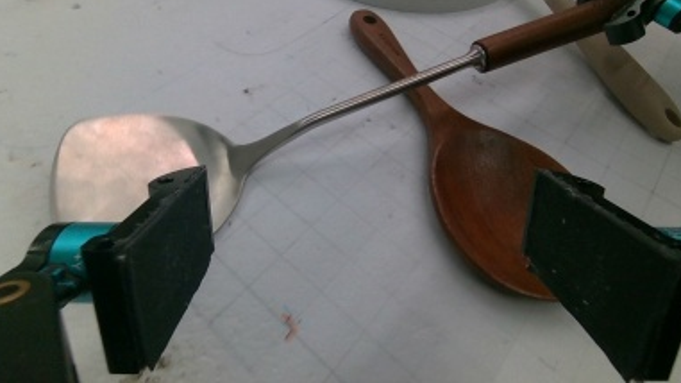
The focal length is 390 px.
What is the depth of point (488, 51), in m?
0.19
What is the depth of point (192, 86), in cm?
23.3
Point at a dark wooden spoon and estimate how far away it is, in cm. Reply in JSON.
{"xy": [485, 163], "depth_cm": 19.6}
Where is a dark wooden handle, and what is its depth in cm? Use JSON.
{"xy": [574, 24], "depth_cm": 20.1}
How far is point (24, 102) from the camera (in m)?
0.22
